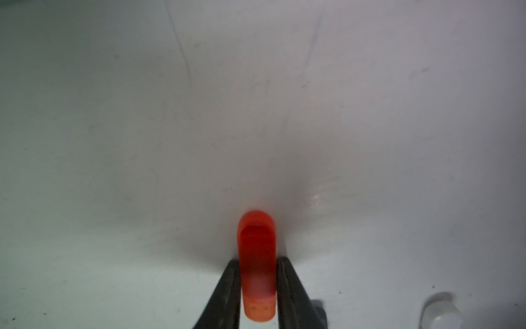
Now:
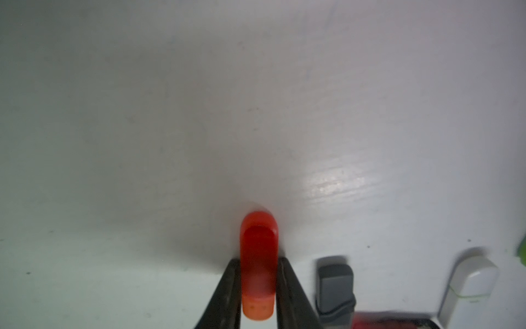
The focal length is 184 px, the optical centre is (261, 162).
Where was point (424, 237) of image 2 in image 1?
[389, 285]
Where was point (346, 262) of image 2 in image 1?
[322, 306]
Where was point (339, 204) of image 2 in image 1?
[307, 258]
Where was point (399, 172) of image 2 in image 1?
[358, 234]
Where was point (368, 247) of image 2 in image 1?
[338, 293]
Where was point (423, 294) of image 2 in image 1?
out of view
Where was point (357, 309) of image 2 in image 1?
out of view
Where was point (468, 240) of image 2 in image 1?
[432, 287]
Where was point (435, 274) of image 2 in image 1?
[405, 316]
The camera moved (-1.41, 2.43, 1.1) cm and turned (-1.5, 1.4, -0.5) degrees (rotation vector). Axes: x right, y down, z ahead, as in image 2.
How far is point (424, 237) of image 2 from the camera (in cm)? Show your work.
Same point in image 1: (389, 285)
Lens distortion: small, but non-square pixels can throw off triangulation
Depth ≈ 8.7 cm
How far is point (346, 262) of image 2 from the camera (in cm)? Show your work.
Same point in image 1: (322, 306)
Lens distortion: small, but non-square pixels can throw off triangulation
Depth ≈ 9.4 cm
